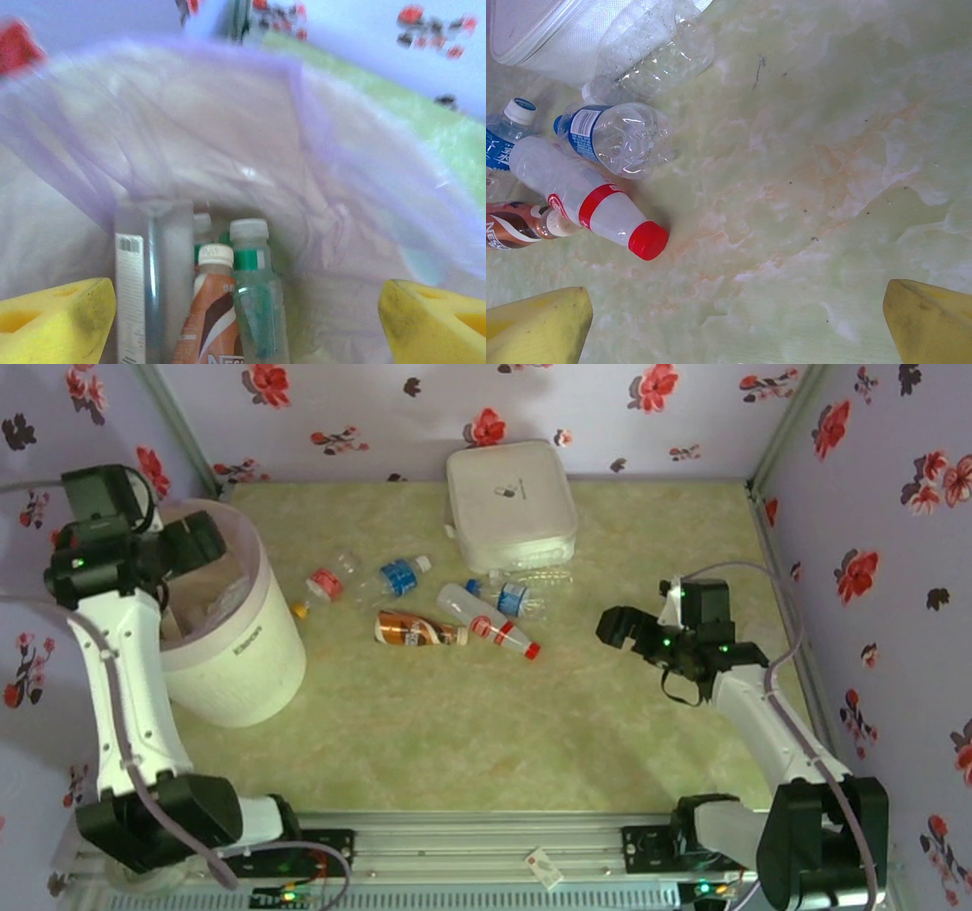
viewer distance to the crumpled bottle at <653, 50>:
28.0 cm.
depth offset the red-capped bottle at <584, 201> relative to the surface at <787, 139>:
4.5 cm.
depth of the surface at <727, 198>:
23.4 cm.
